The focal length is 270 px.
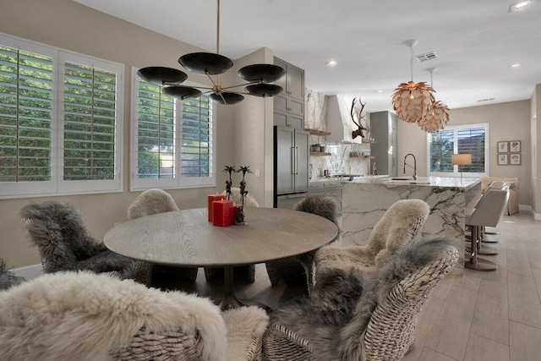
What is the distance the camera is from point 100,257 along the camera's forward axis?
201cm

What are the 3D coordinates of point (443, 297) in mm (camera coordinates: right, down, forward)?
(1549, 1045, 2463)

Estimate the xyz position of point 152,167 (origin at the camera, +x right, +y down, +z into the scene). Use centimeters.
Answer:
(-155, -17, 362)

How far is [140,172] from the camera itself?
3516 millimetres

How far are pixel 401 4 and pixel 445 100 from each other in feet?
17.1

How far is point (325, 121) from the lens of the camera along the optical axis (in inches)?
275

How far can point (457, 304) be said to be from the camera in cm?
232

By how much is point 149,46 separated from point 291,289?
3488 mm

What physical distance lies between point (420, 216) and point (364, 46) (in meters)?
3.37

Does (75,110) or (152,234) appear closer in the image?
(152,234)

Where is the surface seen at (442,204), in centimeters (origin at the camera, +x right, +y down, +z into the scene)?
(191, 26, 306)

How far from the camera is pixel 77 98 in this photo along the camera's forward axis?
9.78ft

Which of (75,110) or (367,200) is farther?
(367,200)

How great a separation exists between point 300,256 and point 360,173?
6735 mm

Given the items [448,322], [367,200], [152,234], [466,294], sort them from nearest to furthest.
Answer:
[152,234] < [448,322] < [466,294] < [367,200]

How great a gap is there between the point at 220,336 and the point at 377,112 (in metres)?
9.12

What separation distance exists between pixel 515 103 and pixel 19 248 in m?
10.5

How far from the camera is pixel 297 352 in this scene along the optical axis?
1.26 m

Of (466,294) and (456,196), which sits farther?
(456,196)

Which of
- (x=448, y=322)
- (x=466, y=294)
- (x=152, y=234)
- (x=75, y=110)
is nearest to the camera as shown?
(x=152, y=234)

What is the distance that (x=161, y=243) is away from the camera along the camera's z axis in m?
1.42

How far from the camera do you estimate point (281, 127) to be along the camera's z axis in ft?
14.5

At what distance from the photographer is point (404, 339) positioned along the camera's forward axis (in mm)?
1058
